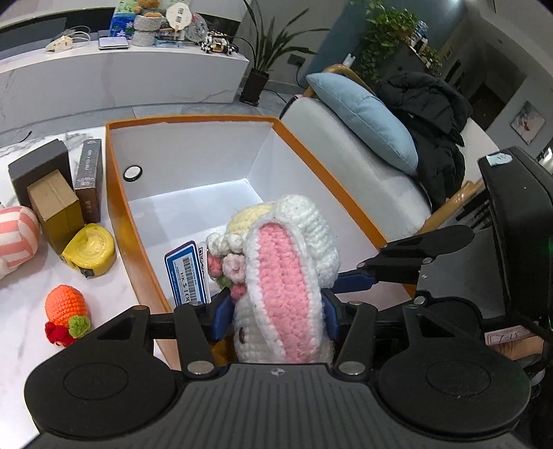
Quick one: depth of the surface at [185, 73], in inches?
41.5 in
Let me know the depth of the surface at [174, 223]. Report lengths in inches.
10.7 in
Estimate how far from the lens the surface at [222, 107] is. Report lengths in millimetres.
1320 mm
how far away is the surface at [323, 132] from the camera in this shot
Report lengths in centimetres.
74.7 cm
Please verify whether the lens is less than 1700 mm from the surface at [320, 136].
Yes
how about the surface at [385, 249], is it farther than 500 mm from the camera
No
